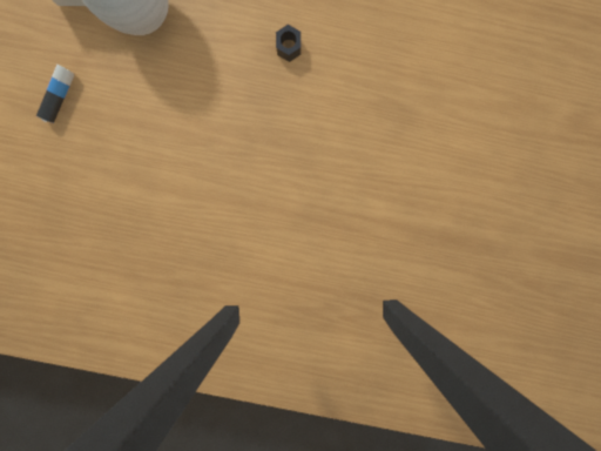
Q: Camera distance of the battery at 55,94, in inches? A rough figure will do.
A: 7 in
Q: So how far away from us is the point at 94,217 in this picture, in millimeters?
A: 207 mm
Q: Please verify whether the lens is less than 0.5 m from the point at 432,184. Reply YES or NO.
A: YES
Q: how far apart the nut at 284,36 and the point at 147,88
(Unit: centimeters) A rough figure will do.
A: 12 cm
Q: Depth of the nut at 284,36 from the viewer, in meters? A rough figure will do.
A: 0.19 m
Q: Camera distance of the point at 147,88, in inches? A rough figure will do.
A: 8 in
